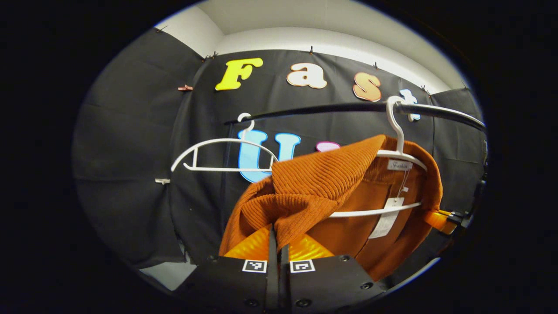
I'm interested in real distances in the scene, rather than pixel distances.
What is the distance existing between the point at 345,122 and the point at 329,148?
0.619 feet

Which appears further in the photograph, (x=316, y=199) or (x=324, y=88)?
(x=324, y=88)

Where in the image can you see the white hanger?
(398,152)

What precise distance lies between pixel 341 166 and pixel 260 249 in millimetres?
111

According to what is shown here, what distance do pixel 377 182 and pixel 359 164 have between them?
7.0 centimetres

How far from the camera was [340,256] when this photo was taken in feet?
0.20

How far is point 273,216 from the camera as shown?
0.13 meters

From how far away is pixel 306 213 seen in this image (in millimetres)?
111

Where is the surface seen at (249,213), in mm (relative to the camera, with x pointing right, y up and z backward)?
(-30, -62, -130)

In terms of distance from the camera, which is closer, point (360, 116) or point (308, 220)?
point (308, 220)

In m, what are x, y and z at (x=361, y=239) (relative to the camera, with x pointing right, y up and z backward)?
(0.129, -0.143, -0.156)

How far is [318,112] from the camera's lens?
22.8 centimetres

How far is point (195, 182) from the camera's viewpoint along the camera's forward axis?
2.484 ft

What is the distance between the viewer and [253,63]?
28.47 inches

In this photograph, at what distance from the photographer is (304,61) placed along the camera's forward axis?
2.260 ft

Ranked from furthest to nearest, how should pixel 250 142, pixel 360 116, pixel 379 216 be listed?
1. pixel 360 116
2. pixel 250 142
3. pixel 379 216

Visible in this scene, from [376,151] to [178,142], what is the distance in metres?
1.01

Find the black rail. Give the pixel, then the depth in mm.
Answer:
(331, 109), 207 mm

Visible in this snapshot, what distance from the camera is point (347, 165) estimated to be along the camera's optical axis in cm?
12.6

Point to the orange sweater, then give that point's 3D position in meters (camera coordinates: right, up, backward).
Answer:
(322, 183), at (0.040, -0.025, -0.122)
